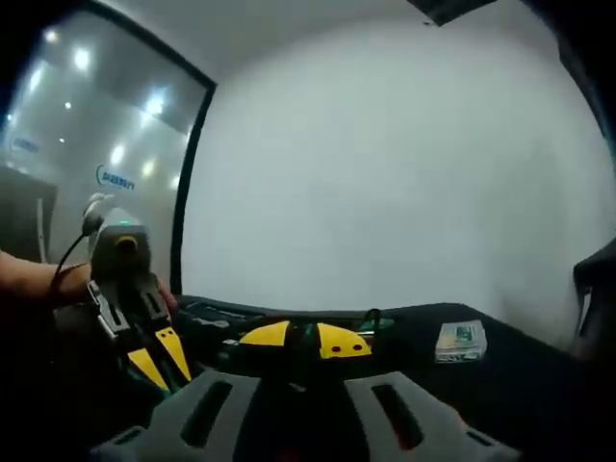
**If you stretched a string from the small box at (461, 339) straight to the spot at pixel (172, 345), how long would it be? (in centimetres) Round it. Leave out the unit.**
34

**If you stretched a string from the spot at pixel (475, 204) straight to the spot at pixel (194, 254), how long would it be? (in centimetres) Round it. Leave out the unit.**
122

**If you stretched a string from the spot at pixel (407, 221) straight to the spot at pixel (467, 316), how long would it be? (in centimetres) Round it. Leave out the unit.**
35

